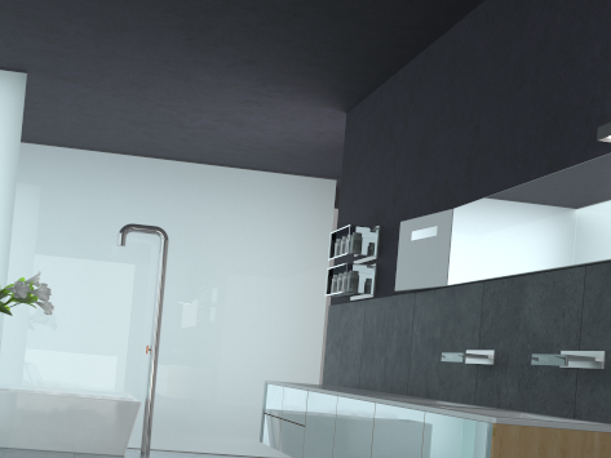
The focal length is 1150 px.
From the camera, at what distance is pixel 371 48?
9213mm

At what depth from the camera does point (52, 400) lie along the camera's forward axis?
43.4 feet

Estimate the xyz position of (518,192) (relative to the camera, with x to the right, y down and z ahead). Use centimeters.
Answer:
(124, -21, 674)

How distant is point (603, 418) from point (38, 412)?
9.10 meters

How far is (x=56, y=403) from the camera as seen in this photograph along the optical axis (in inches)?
521

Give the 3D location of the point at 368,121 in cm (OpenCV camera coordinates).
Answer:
(58, -98, 1063)

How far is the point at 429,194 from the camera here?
856 centimetres

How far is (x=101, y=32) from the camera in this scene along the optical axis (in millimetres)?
9421

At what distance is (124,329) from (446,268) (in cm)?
763

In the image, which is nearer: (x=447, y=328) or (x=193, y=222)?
(x=447, y=328)

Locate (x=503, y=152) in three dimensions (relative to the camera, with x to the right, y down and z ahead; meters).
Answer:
(1.22, -0.47, 7.18)

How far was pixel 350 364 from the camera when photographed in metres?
10.2

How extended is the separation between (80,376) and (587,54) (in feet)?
32.2

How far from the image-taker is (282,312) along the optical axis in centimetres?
1511

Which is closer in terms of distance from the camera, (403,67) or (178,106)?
(403,67)

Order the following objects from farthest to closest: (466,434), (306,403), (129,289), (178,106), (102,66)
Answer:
(129,289), (178,106), (102,66), (306,403), (466,434)

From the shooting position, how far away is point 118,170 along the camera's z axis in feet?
48.7

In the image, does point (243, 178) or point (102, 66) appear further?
point (243, 178)

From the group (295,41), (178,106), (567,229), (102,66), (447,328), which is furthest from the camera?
(178,106)

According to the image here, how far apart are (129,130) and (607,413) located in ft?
29.4

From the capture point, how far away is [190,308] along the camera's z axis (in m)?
14.9

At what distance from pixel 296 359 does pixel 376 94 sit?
5.53 m

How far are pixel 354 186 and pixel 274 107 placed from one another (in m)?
1.31
